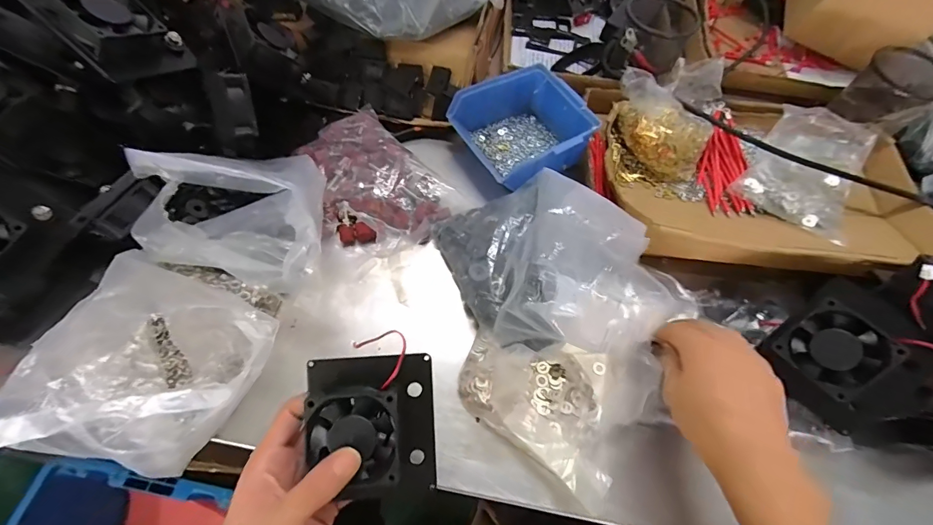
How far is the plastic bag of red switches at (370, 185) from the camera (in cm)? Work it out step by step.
Endpoints: (322, 129), (426, 242)
True size ≈ 16.7 cm
Size in pixels = √((426 − 322)² + (242 − 129)²) = 154 px
Focal length ≈ 400 px
Distance = focal length × true size / size in pixels = 400 × 16.7 / 154 = 43.4 cm
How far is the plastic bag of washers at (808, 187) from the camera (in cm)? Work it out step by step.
Endpoints: (731, 187), (843, 238)
True size ≈ 13.7 cm
Size in pixels = √((843 − 731)² + (238 − 187)²) = 123 px
Distance = focal length × true size / size in pixels = 400 × 13.7 / 123 = 44.6 cm
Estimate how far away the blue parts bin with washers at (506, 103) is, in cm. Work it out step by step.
Endpoints: (491, 79), (563, 171)
True size ≈ 13.8 cm
Size in pixels = √((563 − 491)² + (171 − 79)²) = 117 px
Distance = focal length × true size / size in pixels = 400 × 13.8 / 117 = 47.2 cm
